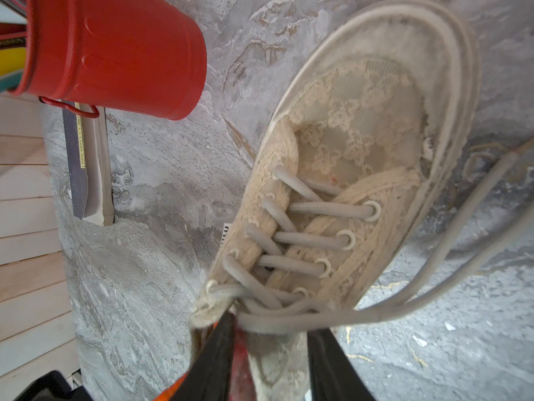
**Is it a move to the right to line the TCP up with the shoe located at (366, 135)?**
yes

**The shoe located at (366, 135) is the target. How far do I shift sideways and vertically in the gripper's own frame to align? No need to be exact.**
right 5 cm, up 6 cm

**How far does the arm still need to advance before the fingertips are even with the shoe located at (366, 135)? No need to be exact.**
around 6 cm

